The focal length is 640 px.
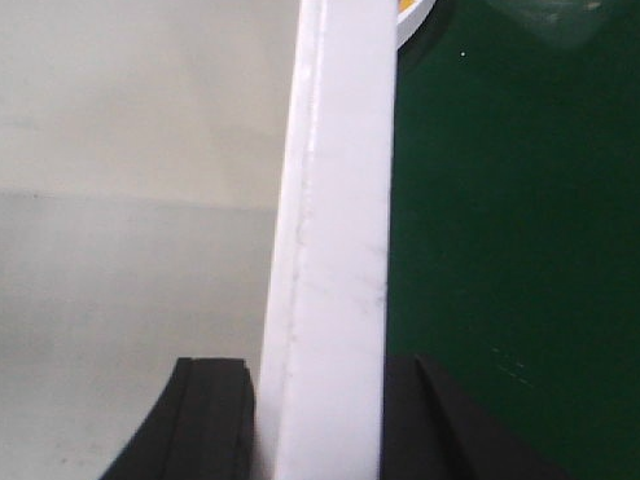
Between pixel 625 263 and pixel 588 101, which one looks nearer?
pixel 625 263

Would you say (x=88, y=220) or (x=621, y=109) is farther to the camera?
(x=621, y=109)

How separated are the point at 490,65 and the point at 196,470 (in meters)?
0.615

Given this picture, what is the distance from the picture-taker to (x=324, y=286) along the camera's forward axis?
10.1 centimetres

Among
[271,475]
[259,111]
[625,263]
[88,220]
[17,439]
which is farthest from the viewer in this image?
[625,263]

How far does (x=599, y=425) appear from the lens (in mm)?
426

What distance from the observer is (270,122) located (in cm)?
26.1

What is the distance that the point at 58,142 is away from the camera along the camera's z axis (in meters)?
0.299

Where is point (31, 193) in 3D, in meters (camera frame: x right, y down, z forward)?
(-0.161, -0.026, 0.355)

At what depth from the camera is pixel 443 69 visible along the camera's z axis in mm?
634

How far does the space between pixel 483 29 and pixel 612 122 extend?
0.166 m

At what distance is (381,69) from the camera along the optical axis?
4.68 inches

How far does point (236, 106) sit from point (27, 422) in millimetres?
189

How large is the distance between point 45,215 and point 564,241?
0.377 m

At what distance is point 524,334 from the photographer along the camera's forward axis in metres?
0.461

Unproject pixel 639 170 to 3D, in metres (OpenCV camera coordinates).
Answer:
(0.270, -0.060, 0.556)

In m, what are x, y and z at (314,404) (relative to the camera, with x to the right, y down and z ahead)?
(-0.001, 0.023, 0.091)

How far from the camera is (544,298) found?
1.571ft

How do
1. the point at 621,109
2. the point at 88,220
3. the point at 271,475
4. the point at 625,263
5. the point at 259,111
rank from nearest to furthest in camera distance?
the point at 271,475 < the point at 259,111 < the point at 88,220 < the point at 625,263 < the point at 621,109

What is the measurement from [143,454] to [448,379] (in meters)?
0.048

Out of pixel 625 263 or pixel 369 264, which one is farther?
pixel 625 263

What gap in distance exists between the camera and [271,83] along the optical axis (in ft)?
0.783

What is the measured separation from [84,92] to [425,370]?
207mm
